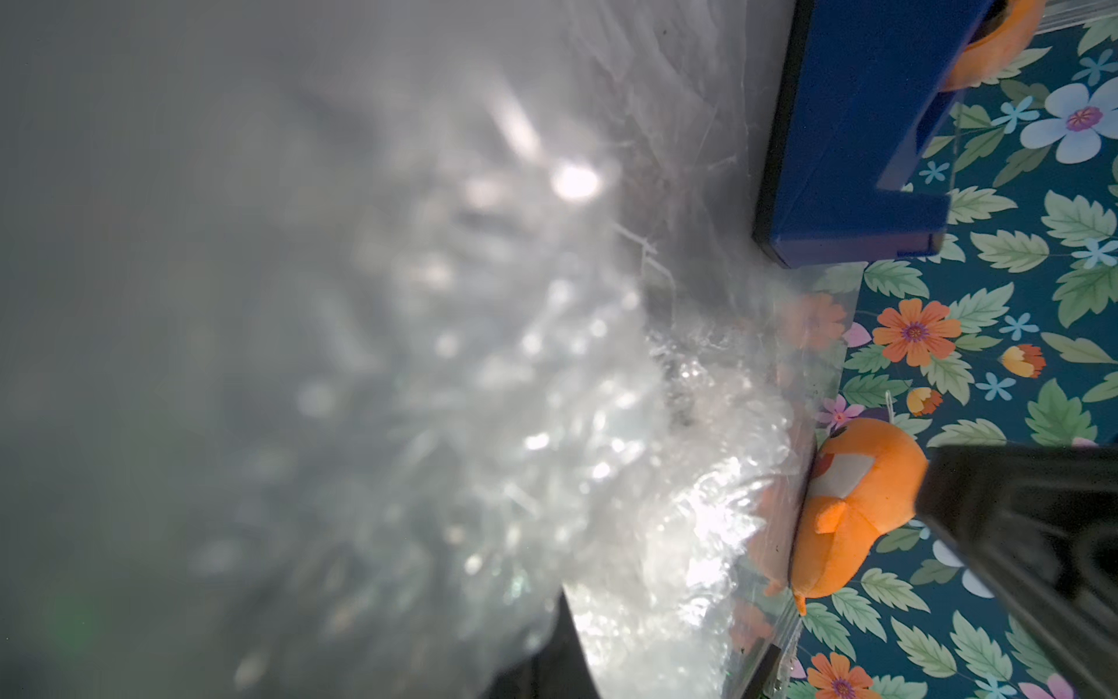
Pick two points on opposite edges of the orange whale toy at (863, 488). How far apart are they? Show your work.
Physical size ≈ 18.8 cm
Opposite edges: (836, 591), (882, 421)
Size in pixels = √((882 - 836)² + (591 - 421)²) = 176 px
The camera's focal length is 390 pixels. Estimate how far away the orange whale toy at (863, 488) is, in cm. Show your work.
Depth = focal length × physical size / size in pixels = 390 × 18.8 / 176 = 41.7 cm
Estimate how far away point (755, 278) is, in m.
0.202
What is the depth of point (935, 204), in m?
0.156
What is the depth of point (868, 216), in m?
0.167
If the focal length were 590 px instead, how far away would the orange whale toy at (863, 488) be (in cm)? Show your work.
Depth = focal length × physical size / size in pixels = 590 × 18.8 / 176 = 63.0 cm
